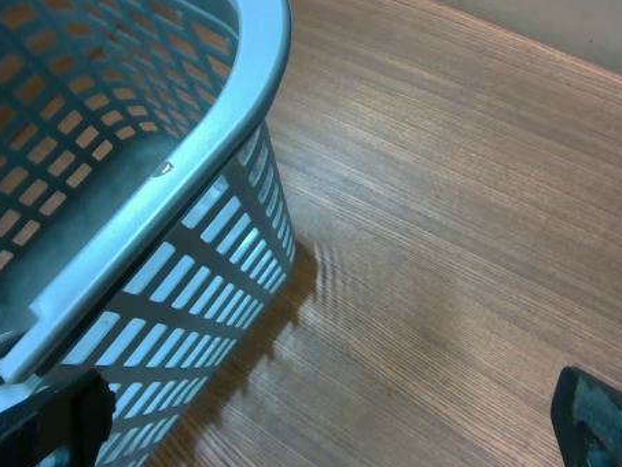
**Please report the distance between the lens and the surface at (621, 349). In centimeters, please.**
The depth is 35 centimeters.

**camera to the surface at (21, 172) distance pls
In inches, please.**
16 inches.

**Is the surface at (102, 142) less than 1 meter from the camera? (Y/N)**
Y

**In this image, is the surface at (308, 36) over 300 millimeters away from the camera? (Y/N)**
Y

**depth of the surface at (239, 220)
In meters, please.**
Roughly 0.24 meters.

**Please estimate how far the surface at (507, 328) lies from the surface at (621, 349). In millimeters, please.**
Roughly 91 millimeters.

